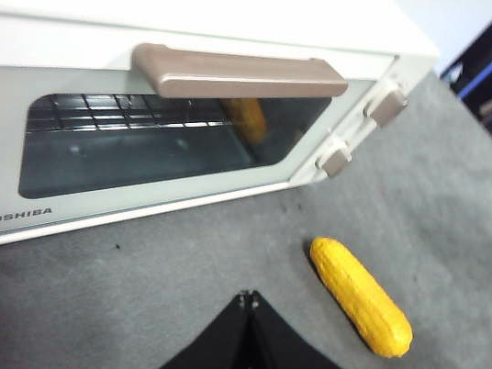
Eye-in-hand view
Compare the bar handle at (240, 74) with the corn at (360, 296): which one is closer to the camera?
The closer one is the bar handle.

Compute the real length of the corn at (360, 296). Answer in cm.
That's around 13.7 centimeters.

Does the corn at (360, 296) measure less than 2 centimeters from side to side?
No

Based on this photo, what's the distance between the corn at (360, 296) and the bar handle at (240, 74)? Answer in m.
Best guess: 0.265 meters.

